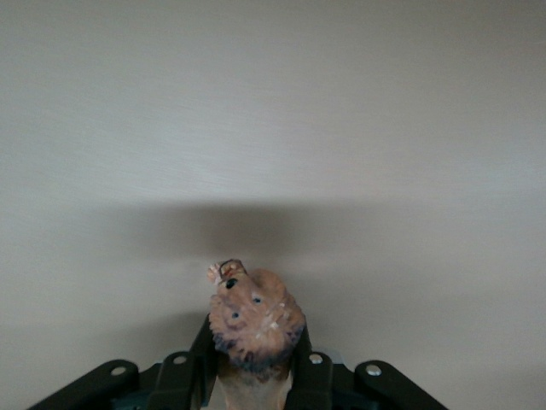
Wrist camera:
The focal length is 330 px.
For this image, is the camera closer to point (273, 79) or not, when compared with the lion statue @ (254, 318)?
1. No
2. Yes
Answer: 1
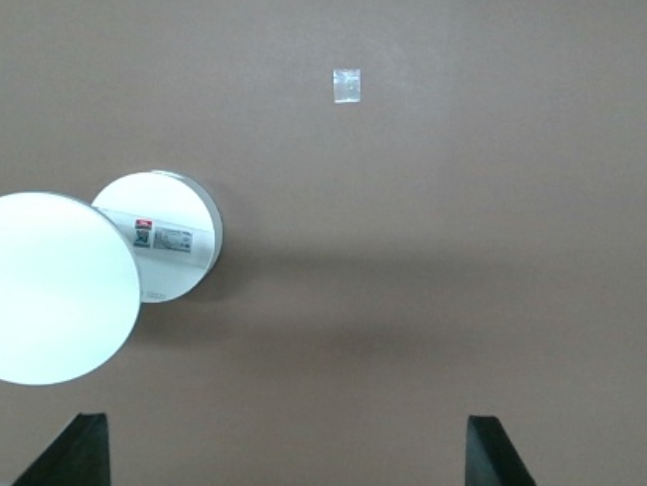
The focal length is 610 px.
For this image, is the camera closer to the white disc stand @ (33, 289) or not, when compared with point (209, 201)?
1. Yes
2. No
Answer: 1
